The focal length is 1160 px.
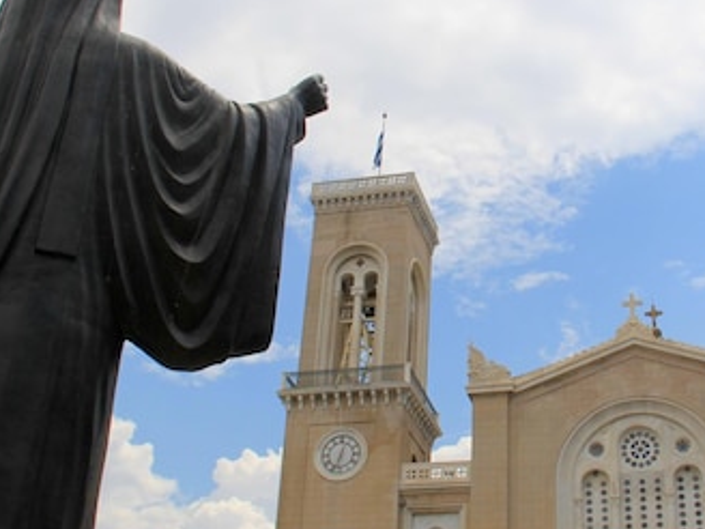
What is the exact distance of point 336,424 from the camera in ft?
109

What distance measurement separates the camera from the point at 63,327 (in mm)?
4749

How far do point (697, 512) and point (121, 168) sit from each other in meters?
27.0

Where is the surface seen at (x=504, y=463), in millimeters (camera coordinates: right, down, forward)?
(4125, 5432, 31313)

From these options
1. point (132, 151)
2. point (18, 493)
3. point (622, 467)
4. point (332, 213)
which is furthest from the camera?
point (332, 213)

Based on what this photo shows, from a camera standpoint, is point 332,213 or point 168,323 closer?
point 168,323

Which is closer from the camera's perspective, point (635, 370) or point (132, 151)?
point (132, 151)

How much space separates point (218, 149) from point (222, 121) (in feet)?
0.50

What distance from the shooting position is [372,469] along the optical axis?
106 feet

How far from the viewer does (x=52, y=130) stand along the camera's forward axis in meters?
5.11

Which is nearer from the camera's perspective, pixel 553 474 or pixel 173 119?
pixel 173 119

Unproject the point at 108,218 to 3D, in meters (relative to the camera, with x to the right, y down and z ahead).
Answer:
(-1.02, -0.19, 5.05)

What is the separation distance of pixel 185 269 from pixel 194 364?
0.45 m

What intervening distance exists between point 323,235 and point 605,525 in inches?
526

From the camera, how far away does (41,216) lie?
491cm

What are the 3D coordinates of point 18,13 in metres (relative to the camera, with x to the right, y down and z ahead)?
(-1.48, -1.11, 5.41)

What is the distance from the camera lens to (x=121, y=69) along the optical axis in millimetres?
5363

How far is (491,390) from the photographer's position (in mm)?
32576

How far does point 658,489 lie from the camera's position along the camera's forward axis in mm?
30063

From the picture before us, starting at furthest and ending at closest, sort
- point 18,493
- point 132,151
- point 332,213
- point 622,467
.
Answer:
1. point 332,213
2. point 622,467
3. point 132,151
4. point 18,493

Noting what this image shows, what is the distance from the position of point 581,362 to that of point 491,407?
286 centimetres

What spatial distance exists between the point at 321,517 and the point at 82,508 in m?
27.9

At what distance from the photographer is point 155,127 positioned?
536 centimetres
